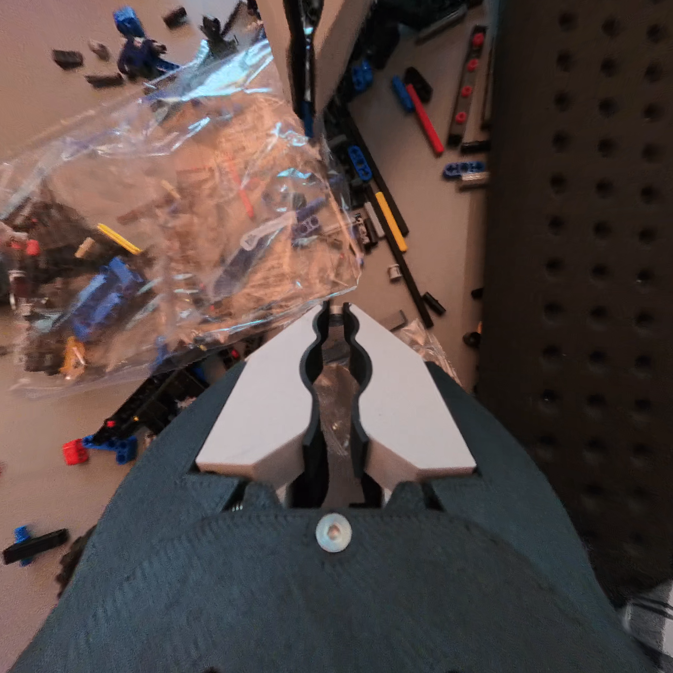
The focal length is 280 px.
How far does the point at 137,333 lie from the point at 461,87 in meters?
0.242

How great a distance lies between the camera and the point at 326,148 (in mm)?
170

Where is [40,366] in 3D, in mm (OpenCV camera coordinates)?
(-174, 18, 166)

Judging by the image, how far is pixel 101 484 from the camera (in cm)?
18.4

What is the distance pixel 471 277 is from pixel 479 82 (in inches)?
4.77

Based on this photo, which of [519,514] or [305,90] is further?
[305,90]

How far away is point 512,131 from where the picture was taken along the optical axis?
0.154 m

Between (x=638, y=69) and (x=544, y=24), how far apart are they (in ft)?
0.176

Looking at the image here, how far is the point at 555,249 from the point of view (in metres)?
0.145

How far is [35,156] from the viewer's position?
197 millimetres

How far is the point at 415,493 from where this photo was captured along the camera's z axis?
5.8 centimetres

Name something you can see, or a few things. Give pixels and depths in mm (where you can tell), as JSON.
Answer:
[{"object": "black studded mat", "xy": [582, 218], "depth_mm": 145}, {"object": "clear plastic bag", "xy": [182, 218]}]

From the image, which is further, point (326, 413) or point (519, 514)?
point (326, 413)

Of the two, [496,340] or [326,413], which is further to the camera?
[326,413]

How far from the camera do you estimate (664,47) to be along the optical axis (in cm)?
14.7

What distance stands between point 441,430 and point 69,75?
32.4 cm

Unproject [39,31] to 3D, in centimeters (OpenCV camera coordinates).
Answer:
(-21.3, -21.8, 20.2)

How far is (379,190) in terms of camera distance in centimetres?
17.6
